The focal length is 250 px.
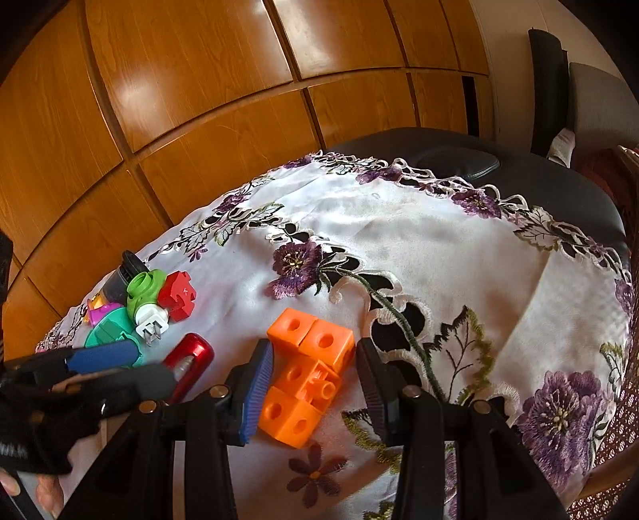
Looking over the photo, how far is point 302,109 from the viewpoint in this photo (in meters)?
0.449

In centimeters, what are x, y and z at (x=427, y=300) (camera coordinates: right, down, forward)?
(6.6, 1.2, 13.2)

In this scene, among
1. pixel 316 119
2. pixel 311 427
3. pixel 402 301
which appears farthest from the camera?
pixel 316 119

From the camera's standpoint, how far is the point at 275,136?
1.490 feet

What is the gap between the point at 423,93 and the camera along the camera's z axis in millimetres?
568

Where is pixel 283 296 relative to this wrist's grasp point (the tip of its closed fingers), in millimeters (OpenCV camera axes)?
(-23, -24, 44)

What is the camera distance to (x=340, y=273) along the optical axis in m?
0.169

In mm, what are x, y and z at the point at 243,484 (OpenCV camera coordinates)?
(-33, 96, 82)

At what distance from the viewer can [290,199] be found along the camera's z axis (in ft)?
0.978

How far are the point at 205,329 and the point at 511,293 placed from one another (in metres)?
0.214

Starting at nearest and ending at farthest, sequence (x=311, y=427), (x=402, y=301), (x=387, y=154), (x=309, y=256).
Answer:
(x=311, y=427)
(x=402, y=301)
(x=309, y=256)
(x=387, y=154)

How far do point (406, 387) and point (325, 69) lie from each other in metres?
0.622

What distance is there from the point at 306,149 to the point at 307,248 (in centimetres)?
40.5

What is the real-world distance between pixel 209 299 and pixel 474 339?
197 mm

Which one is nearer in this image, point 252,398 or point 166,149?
point 252,398

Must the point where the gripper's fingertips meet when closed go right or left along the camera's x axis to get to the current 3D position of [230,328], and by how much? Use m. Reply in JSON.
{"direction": "left", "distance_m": 0.061}

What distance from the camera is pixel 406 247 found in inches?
6.81

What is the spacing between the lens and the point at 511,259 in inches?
5.16

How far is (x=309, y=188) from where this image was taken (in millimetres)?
305

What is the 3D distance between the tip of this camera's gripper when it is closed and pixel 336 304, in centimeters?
3.4

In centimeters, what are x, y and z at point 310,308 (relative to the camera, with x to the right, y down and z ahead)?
(-0.3, 1.9, 15.8)

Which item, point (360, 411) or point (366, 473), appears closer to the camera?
point (366, 473)

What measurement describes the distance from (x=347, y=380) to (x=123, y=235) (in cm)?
50.3

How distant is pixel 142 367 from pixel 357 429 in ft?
0.320

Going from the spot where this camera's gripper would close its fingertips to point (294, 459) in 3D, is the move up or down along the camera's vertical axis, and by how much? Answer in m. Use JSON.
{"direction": "down", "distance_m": 0.044}

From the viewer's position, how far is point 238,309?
0.178m
